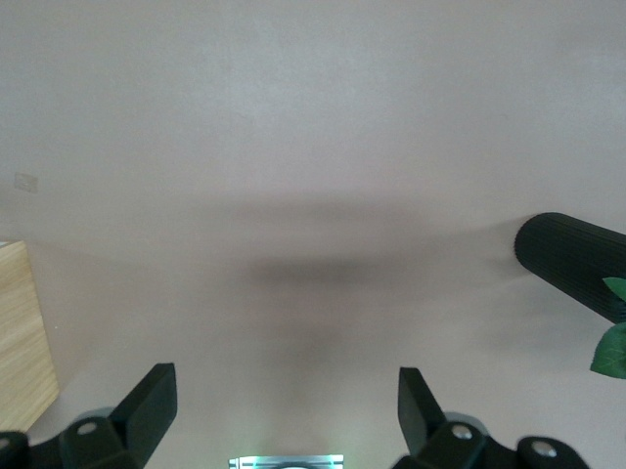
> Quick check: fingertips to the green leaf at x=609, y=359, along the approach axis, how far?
Still 6.0in.
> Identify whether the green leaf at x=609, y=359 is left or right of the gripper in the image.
right
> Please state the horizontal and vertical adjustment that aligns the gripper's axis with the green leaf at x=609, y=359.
Go 10.5in right and 2.6in down.
